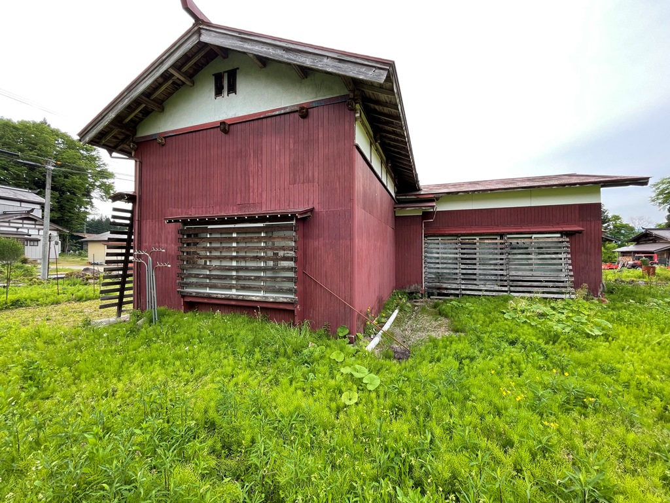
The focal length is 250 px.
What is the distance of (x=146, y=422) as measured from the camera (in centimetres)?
224

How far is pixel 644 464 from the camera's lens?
1.91 metres

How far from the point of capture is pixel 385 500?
5.27 ft

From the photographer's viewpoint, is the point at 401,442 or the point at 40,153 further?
the point at 40,153

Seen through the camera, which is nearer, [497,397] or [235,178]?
[497,397]

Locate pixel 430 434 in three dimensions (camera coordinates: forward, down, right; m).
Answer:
(2.15, 1.55, 0.81)

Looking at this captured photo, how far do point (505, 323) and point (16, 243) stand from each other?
15.6 metres

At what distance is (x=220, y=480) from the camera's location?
180 cm

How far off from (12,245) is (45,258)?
491cm

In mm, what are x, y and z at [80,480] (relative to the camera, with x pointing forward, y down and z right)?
(1669, 1501, -1669)

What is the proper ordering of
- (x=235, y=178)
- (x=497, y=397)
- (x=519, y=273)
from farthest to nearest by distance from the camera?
(x=519, y=273), (x=235, y=178), (x=497, y=397)

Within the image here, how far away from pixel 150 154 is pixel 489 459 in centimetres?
805

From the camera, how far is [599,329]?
4.50m

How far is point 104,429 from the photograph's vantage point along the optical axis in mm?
2184

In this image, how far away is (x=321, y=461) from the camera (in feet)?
6.20

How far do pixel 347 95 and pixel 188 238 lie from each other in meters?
4.29

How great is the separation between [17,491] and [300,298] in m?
3.42

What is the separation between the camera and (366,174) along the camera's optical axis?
217 inches

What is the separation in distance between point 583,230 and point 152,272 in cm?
1155

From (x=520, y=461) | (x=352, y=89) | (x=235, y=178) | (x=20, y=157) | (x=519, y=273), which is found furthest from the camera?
(x=20, y=157)

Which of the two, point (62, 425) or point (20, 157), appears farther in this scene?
point (20, 157)

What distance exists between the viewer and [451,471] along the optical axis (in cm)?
181

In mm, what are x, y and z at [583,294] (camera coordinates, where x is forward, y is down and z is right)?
(7020, 1183, 6874)
